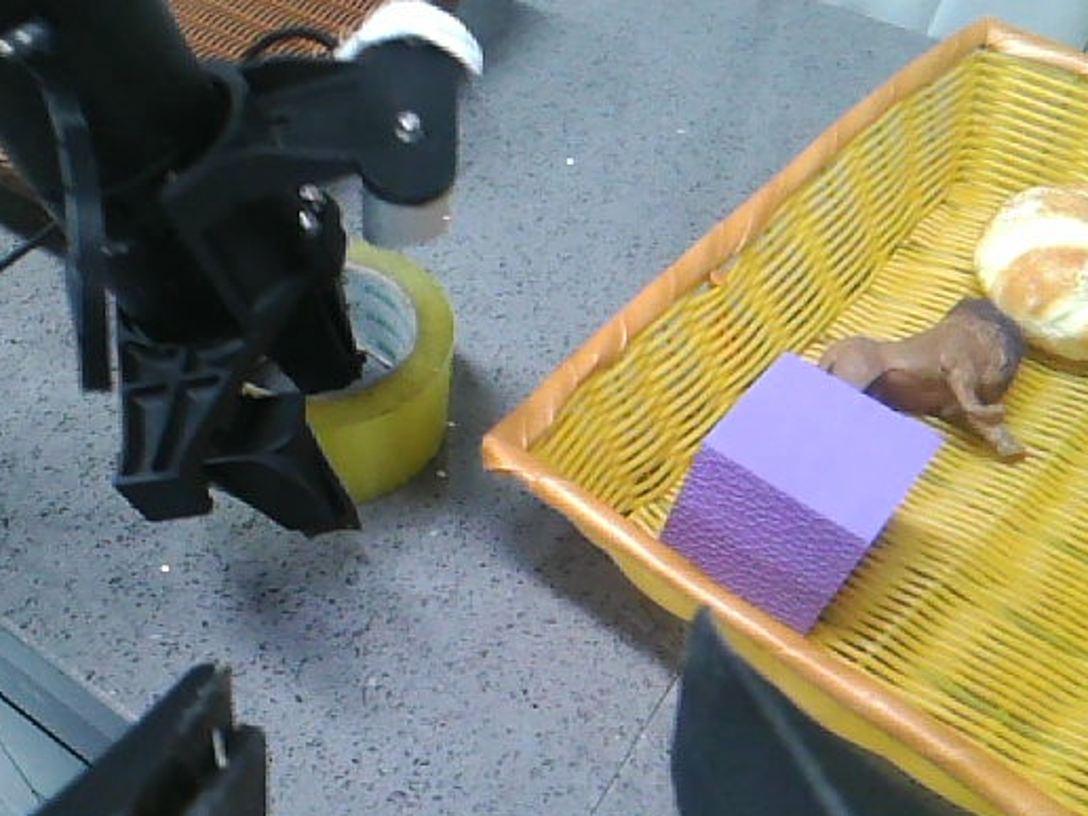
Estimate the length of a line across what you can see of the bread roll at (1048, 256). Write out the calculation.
Real span: about 7.5 cm
Edges: (1048, 186), (1048, 353)
Span in pixels = 353 - 186 = 167 px
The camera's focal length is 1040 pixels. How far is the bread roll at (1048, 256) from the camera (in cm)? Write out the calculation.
Distance from the camera = focal length * real span / span in pixels = 1040 * 7.5 / 167 = 46.7 cm
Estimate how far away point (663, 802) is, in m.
0.336
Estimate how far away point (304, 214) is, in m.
0.296
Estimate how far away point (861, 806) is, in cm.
8.0
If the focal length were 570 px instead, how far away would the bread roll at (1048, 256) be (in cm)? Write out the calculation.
Distance from the camera = focal length * real span / span in pixels = 570 * 7.5 / 167 = 25.6 cm
